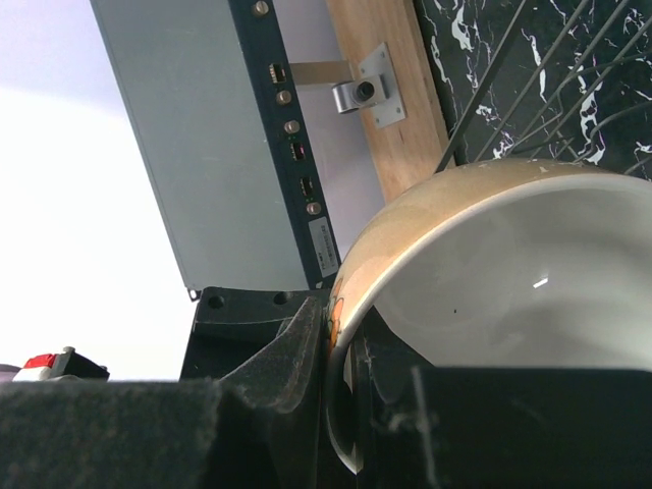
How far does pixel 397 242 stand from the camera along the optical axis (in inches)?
4.13

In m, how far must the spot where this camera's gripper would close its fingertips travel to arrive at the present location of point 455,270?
0.055

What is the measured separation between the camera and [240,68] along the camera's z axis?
13.61 inches

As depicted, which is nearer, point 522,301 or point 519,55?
point 522,301

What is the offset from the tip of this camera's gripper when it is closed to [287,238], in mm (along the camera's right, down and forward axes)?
(-30, -24, 222)

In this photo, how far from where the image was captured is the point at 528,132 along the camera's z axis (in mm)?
411

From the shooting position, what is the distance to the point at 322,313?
129 mm

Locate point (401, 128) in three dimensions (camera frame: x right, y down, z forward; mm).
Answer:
(105, -160, 608)

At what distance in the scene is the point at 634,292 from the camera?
14.0cm

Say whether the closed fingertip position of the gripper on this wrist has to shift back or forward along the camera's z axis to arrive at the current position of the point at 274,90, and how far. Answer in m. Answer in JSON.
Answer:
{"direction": "forward", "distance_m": 0.204}

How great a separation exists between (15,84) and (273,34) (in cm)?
46.9

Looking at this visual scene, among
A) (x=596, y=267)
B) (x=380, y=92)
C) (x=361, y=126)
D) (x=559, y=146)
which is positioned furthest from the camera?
(x=361, y=126)

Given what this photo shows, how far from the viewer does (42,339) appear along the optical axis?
646 mm

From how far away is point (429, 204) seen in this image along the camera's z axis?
0.114 m

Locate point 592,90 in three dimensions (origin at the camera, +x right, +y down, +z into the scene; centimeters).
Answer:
(19.5, -11.3, 31.3)

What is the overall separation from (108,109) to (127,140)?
0.161 feet

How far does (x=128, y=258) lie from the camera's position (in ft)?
2.205

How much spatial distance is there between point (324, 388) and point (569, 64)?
35.5cm

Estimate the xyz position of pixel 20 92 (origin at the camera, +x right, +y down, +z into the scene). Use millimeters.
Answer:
(-417, -209, 620)

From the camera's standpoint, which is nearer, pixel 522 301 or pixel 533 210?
pixel 533 210

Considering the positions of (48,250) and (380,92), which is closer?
(380,92)

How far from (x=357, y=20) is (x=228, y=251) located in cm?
38.7

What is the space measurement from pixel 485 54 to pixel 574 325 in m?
0.351

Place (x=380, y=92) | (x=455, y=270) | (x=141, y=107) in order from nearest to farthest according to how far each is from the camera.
(x=455, y=270)
(x=141, y=107)
(x=380, y=92)

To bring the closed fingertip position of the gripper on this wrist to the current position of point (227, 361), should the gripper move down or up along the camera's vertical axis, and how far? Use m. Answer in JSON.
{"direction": "down", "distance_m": 0.035}

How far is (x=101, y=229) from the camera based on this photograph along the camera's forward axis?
659 mm
